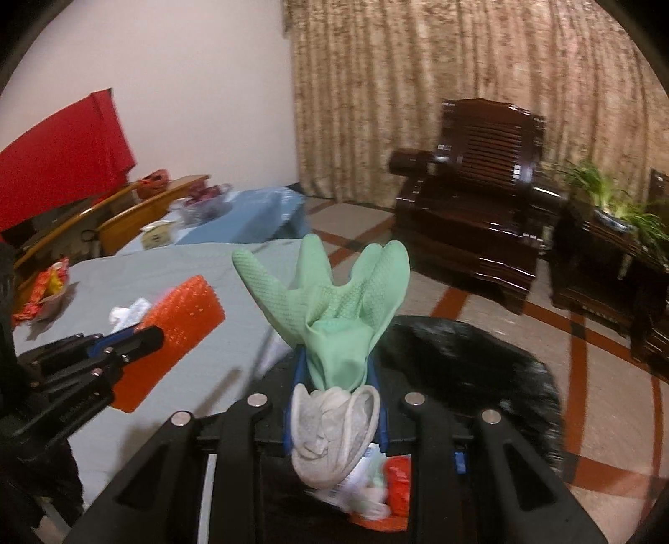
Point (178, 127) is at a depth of 142.3 cm.
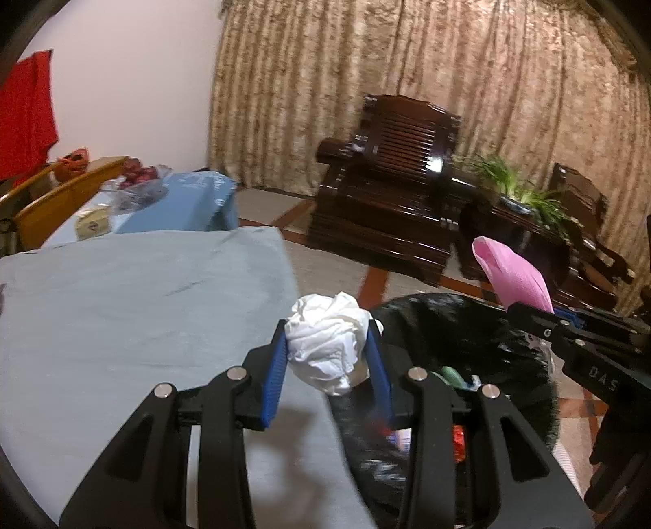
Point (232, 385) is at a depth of 6.8 cm.
